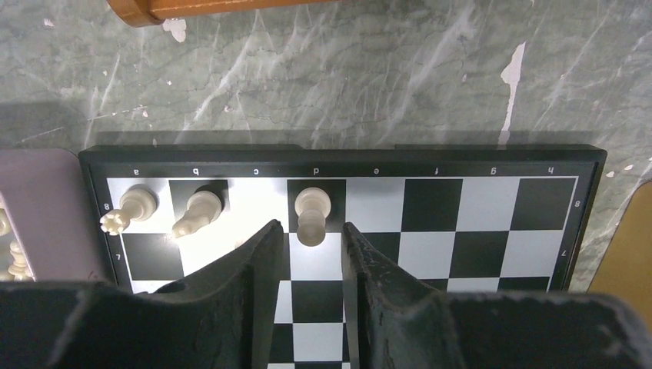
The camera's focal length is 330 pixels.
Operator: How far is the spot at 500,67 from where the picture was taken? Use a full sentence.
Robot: From the lens, the spot at 500,67 is about 6.9 inches away.
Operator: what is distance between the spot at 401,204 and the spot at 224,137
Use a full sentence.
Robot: The direct distance between the spot at 401,204 and the spot at 224,137 works out to 4.1 inches.
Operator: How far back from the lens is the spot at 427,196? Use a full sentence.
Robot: The distance between the lens and the spot at 427,196 is 7.1 inches.
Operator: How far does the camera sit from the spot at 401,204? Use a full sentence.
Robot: Looking through the camera, the spot at 401,204 is about 7.2 inches away.
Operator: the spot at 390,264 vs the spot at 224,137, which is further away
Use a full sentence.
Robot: Looking at the spot at 390,264 and the spot at 224,137, the one further back is the spot at 224,137.
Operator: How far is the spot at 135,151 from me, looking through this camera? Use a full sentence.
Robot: The spot at 135,151 has a depth from the camera of 6.9 inches.
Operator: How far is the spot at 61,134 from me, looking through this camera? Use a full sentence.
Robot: From the lens, the spot at 61,134 is about 7.2 inches away.
